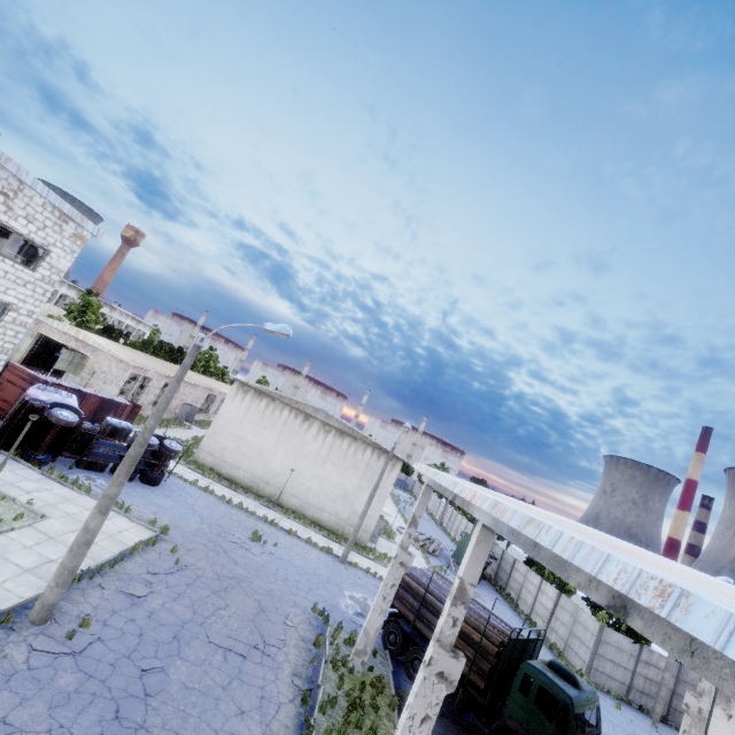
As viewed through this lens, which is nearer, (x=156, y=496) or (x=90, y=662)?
(x=90, y=662)

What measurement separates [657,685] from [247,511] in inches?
1213

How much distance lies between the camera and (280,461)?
31.4m

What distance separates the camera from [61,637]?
9.84 m

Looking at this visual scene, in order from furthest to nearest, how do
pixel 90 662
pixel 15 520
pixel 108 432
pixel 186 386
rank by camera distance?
pixel 186 386, pixel 108 432, pixel 15 520, pixel 90 662

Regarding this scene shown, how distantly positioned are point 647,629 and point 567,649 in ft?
108

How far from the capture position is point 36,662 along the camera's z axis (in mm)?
8922

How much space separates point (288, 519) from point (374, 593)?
920 centimetres

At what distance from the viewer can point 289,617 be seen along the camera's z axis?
624 inches

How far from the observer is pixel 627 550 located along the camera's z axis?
6223 millimetres

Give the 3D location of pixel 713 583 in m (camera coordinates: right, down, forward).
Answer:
(5.46, 3.41, 5.79)

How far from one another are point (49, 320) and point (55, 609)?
32.8m

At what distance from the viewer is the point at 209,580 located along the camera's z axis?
1570cm

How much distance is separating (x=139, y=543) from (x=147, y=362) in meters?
29.2

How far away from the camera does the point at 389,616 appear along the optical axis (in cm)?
1742

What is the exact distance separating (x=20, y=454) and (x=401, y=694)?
2070 cm

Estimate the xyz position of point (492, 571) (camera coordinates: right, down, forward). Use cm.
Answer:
(1464, 2396, 4319)

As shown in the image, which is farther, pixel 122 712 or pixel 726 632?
pixel 122 712

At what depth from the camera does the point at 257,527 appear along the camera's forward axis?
24109 millimetres

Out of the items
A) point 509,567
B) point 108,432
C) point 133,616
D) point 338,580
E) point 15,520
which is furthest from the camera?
point 509,567

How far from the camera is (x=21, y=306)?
1469cm

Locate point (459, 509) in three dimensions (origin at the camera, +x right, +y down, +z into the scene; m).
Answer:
(18.95, 29.07, 75.31)

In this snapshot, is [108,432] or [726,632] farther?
[108,432]
